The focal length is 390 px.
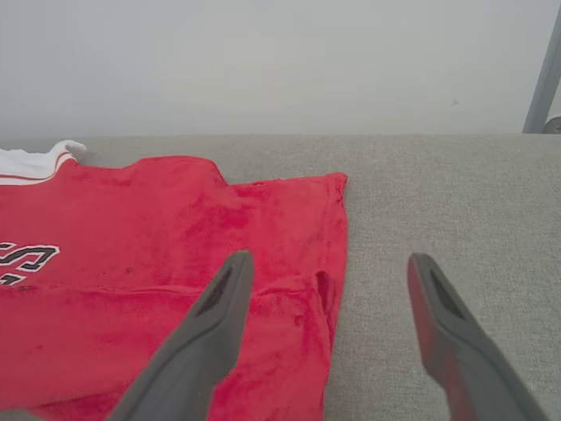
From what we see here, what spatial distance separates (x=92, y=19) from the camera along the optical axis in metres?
0.52

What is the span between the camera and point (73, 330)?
25.5cm

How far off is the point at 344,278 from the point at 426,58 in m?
0.36

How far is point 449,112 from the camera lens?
0.53 meters

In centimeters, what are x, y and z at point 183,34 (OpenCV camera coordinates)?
(-12.5, -22.9, 51.2)

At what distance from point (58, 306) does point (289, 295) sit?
150 mm

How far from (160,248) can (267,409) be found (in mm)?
144

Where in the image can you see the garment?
[134, 244]

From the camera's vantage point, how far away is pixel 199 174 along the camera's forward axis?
0.33 meters

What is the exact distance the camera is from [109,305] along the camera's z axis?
258mm

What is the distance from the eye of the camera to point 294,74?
52.5 cm

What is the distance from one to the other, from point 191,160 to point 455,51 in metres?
0.36

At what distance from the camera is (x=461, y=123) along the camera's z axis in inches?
20.99

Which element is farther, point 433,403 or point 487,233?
point 487,233

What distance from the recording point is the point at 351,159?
0.36m

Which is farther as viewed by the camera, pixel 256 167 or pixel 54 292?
pixel 256 167

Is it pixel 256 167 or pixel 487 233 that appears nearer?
pixel 487 233

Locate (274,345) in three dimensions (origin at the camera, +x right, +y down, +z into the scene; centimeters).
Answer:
(-0.3, 7.6, 22.4)
